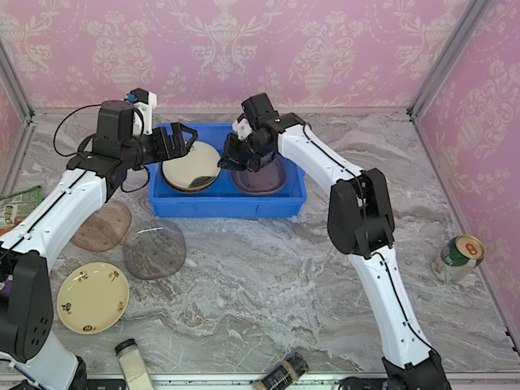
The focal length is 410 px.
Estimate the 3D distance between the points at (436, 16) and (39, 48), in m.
1.040
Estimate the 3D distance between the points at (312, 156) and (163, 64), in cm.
57.4
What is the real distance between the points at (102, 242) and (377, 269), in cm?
60.3
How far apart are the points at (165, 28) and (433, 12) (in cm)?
67.5
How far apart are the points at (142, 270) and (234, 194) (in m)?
0.297
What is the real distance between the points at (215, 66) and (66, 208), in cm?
71.3
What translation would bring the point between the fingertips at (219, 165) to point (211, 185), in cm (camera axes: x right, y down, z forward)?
-2.0, 5.1, -1.9
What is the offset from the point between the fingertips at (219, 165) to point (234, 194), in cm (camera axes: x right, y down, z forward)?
3.9, 7.4, -0.8
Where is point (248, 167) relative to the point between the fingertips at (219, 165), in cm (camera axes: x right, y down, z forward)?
6.3, 0.3, -10.4
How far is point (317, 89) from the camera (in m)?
1.209
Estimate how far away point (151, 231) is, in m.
0.983
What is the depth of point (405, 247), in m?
0.955
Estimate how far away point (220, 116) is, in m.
1.233
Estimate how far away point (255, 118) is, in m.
0.882
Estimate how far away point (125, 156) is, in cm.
71.9
